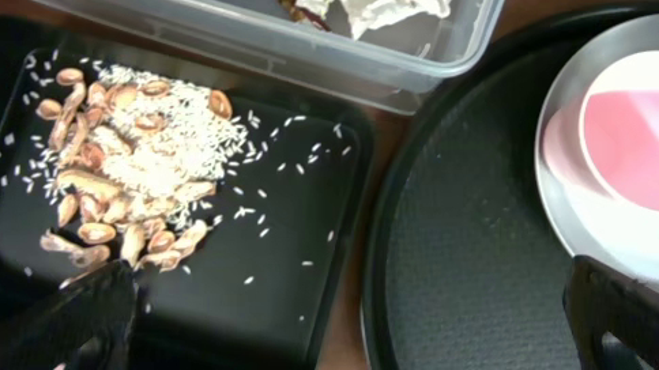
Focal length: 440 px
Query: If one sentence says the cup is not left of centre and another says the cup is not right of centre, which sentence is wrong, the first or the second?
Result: The second
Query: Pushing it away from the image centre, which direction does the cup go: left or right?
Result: Right
